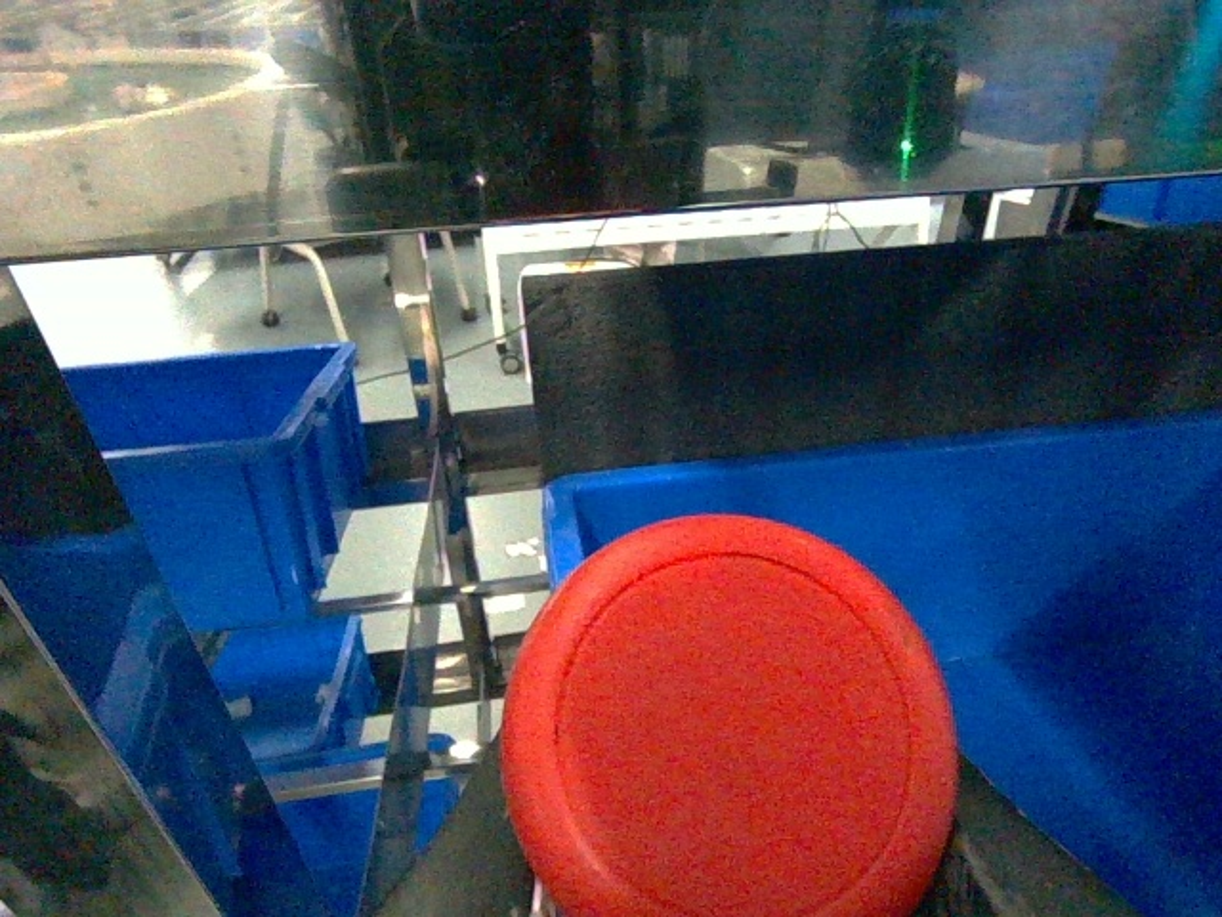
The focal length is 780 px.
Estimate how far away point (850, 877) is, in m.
0.062
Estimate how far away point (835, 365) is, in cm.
43.5
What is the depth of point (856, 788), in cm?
6.3
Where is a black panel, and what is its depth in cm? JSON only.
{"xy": [860, 356], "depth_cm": 43.4}
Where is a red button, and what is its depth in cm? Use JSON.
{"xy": [730, 723], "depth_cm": 6.5}
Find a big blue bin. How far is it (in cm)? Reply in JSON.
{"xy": [1070, 554], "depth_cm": 49.8}
